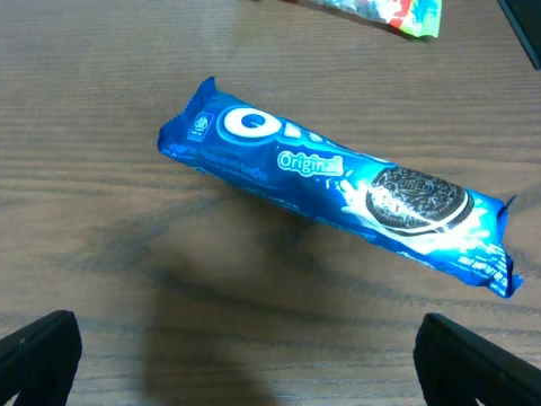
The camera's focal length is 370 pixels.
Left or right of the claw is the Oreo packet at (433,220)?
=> Right
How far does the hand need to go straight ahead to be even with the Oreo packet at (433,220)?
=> 0.075 metres
